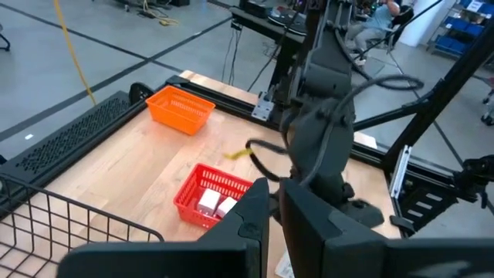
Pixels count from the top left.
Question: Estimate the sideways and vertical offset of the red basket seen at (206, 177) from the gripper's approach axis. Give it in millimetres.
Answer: Move 100 mm to the left and 195 mm down.

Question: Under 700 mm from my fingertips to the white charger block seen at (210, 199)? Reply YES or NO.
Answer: YES

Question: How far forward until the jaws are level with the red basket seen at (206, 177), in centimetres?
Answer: 37.0 cm ahead.

